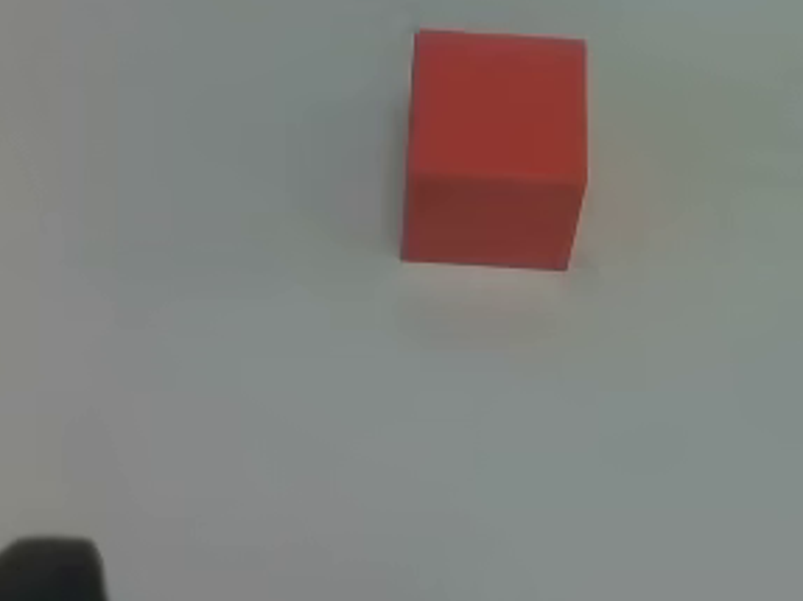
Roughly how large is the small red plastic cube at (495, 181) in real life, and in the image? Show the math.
True size ≈ 5.3 cm
Opposite edges: (490, 263), (504, 37)
Size in pixels = √((504 − 490)² + (263 − 37)²) = 226 px
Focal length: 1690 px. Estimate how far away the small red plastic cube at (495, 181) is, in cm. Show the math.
Distance from the camera = focal length × true size ÷ size in pixels = 1690 × 5.3 ÷ 226 = 39.6 cm
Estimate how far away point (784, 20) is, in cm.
45.9
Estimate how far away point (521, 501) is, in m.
0.37
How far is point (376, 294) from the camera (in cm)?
39.4
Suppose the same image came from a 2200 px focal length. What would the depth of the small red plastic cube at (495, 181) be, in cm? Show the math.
Distance from the camera = focal length × true size ÷ size in pixels = 2200 × 5.3 ÷ 226 = 51.6 cm
